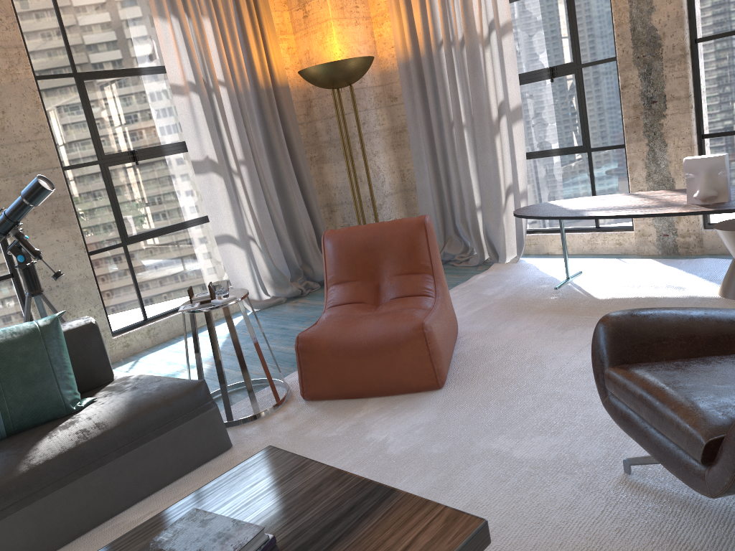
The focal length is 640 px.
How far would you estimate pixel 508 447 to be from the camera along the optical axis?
2.48 meters

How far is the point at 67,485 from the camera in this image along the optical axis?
2.43m

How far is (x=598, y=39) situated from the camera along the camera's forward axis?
4594 millimetres

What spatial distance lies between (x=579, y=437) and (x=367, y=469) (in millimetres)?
837

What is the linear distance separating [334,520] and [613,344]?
1062mm

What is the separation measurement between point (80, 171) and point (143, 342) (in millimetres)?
1339

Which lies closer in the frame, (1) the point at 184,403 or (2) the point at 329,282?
(1) the point at 184,403

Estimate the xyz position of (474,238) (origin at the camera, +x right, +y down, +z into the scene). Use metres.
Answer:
(0.89, -0.31, 5.33)

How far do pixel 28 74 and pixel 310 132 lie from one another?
2.47 metres

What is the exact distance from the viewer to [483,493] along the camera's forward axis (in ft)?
7.28

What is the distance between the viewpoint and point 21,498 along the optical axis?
2.31 metres

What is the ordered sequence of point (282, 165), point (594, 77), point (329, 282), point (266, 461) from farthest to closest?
point (282, 165), point (594, 77), point (329, 282), point (266, 461)

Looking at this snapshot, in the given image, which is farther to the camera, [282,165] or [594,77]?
[282,165]

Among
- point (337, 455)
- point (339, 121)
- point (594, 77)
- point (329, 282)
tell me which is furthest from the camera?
point (339, 121)

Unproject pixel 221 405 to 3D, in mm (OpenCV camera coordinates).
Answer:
(-802, 716, 3496)

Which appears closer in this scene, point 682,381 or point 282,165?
point 682,381

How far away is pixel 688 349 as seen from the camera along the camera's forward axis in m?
2.05

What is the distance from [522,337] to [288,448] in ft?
4.88

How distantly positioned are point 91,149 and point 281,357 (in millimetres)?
2123

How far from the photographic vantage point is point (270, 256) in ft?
17.7

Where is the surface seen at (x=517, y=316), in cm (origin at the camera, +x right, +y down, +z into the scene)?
(93, 25, 393)

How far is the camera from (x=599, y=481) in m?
2.17

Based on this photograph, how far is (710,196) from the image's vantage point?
3496 mm
